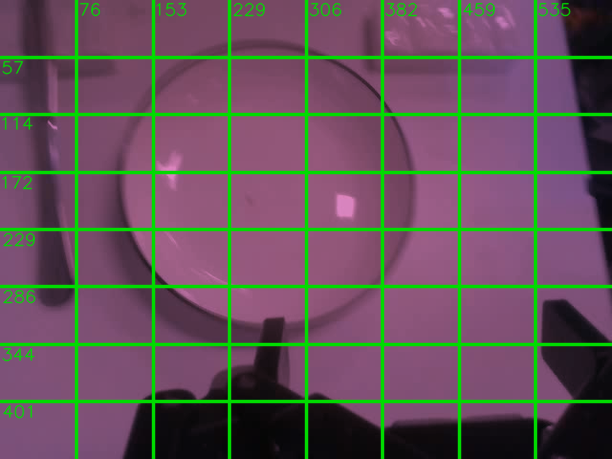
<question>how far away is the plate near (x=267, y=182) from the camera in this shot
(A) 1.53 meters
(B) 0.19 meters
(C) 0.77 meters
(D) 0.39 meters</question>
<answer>D</answer>
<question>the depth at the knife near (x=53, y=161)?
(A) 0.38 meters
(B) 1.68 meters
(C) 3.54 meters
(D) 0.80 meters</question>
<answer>A</answer>
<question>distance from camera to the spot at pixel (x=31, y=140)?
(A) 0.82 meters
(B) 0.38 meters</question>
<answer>B</answer>
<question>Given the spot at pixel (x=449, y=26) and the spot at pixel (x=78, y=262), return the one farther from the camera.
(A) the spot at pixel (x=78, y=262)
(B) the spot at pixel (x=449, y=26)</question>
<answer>B</answer>
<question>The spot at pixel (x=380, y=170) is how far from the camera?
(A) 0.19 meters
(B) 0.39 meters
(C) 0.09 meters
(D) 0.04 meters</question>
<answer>B</answer>
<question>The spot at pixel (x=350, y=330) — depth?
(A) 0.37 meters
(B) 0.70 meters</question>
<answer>A</answer>
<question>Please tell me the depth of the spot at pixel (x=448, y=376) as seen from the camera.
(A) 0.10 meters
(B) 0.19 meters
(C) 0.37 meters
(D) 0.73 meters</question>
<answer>C</answer>
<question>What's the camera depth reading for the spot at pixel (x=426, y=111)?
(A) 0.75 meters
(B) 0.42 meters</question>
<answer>B</answer>
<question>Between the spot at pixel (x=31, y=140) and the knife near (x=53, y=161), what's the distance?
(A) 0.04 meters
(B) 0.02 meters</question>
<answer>B</answer>
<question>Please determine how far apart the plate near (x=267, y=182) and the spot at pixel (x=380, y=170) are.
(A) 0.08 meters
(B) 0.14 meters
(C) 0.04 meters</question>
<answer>A</answer>
